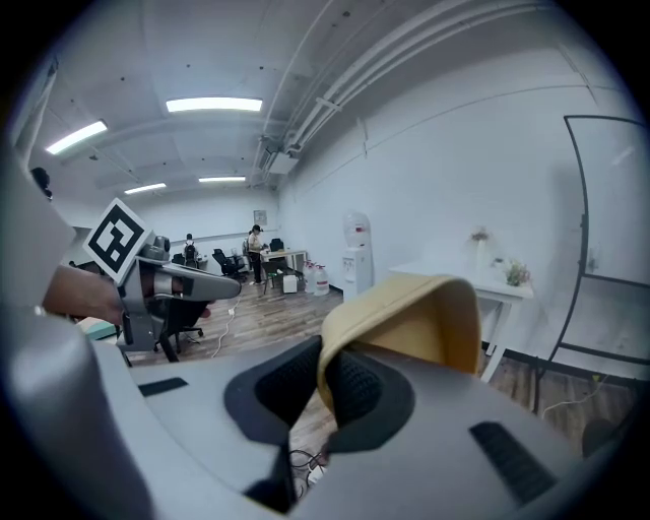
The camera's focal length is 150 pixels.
Assess if the container @ <406, 321> is at a larger distance from the camera than the point at <332, 165>. No.
Compare the depth of the point at <309, 218> and the point at <456, 238>; which is closer to the camera? The point at <456, 238>.
In this picture, how far from the camera is the point at <237, 238> (meters)? About 4.7 m.
Which object, the point at <329, 158> or the point at <383, 206>, has more distance to the camera? The point at <329, 158>.
